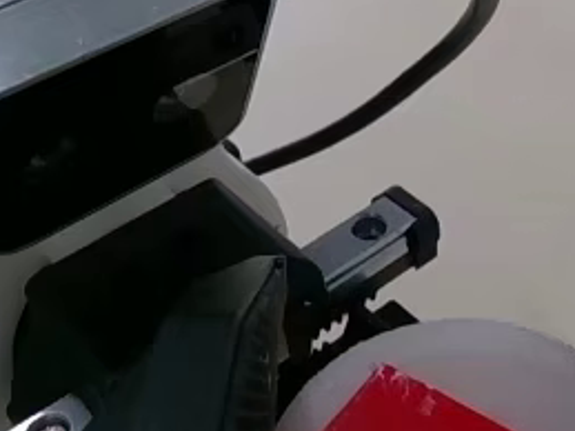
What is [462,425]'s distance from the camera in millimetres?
73

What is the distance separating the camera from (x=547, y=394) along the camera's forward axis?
76 millimetres

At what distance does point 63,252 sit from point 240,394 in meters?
0.075

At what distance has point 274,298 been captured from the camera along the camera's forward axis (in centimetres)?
9.0

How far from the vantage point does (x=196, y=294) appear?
0.286 ft

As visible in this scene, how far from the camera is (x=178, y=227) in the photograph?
0.148m

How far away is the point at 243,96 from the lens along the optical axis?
12.1 centimetres

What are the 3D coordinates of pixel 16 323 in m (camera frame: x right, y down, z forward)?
(-0.045, 0.018, 0.150)

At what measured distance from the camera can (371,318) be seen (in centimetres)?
14.3

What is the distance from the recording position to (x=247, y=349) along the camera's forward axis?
0.079 meters

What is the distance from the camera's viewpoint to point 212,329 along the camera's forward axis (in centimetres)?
8.0

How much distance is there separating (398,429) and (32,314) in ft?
0.292

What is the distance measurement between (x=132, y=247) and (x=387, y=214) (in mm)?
44

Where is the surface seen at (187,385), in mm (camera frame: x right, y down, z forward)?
(-8, 14, 74)

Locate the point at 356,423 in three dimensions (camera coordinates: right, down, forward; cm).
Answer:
(0.6, 1.8, 7.5)
